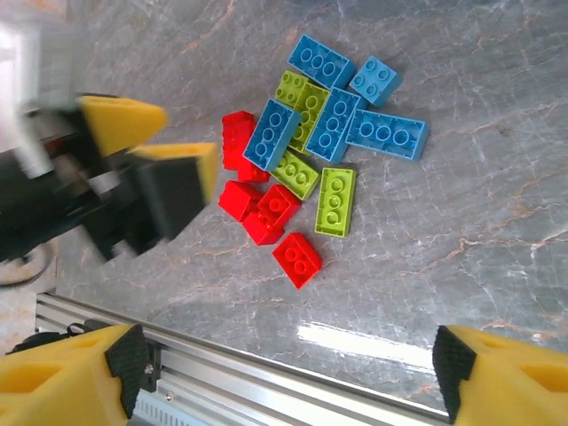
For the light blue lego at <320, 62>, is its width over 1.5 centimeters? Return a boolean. true
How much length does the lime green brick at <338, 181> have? ~6.5 centimeters
